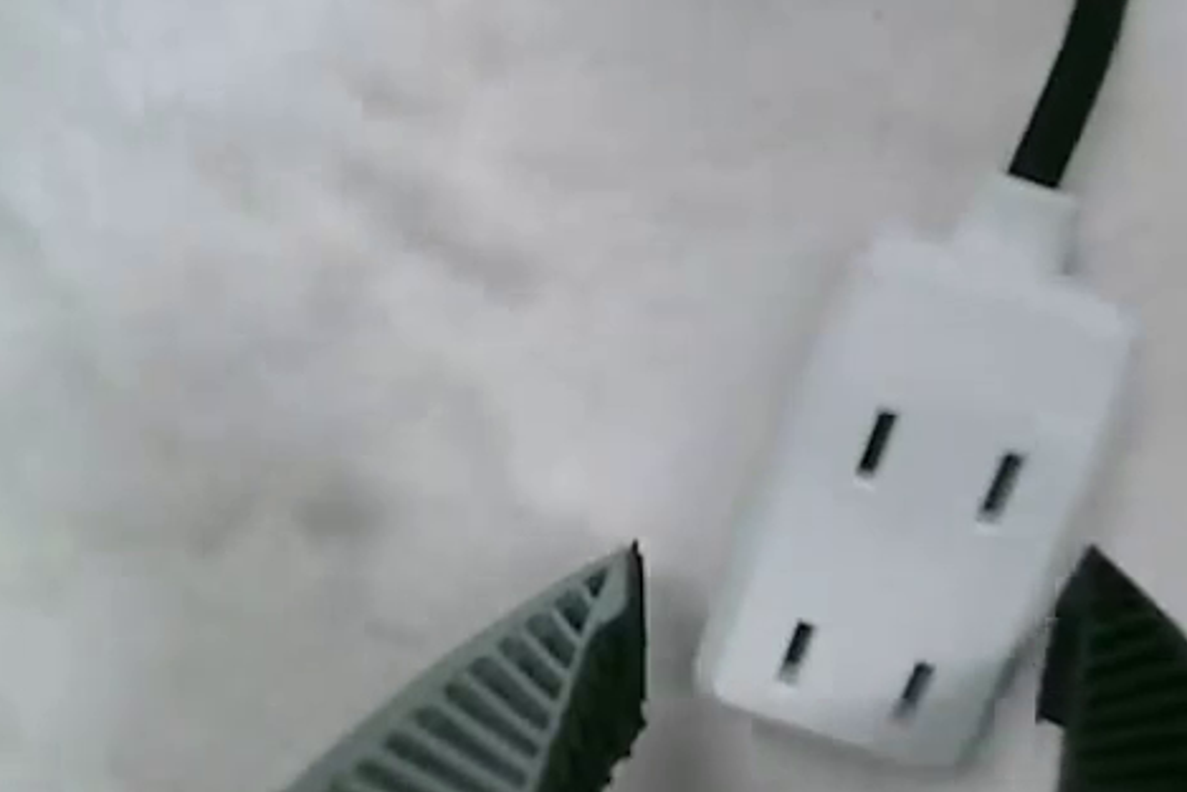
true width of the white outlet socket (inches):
1.3
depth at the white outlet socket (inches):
4.9
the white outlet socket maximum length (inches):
2.6
